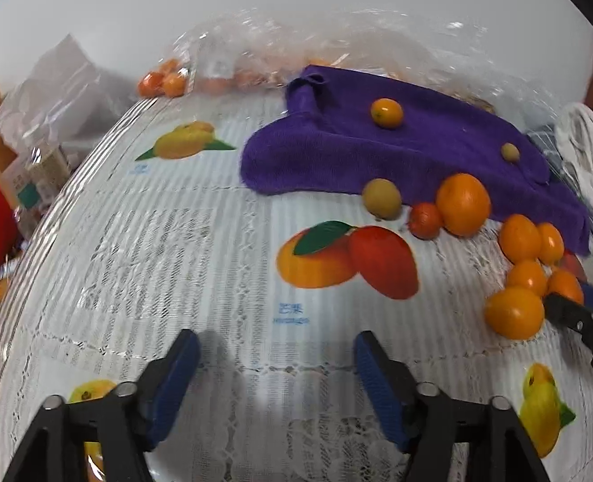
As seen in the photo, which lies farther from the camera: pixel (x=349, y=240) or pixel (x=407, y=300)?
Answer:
pixel (x=349, y=240)
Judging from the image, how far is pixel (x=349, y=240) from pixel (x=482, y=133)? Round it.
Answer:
about 32 cm
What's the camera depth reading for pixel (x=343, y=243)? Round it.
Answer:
about 16 cm
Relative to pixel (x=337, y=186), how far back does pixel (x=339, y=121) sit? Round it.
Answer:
about 6 cm
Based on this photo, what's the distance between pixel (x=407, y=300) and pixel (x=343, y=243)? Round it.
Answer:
about 5 cm
